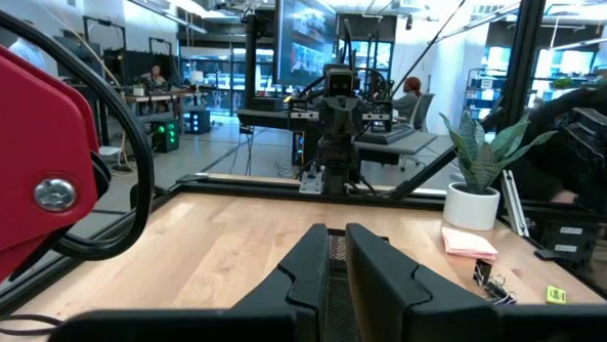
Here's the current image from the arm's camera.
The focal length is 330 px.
1. As seen in the photo, which lies farther from the camera: the spot at (391, 5) or the spot at (28, 219)?
The spot at (391, 5).
2. nearer the camera? the spot at (322, 301) or the spot at (217, 20)
The spot at (322, 301).
3. Which is closer: the spot at (157, 58), the spot at (516, 52)?
The spot at (516, 52).
4. Estimate the camera's range to the spot at (153, 54). (Unit: m)
4.84 metres.
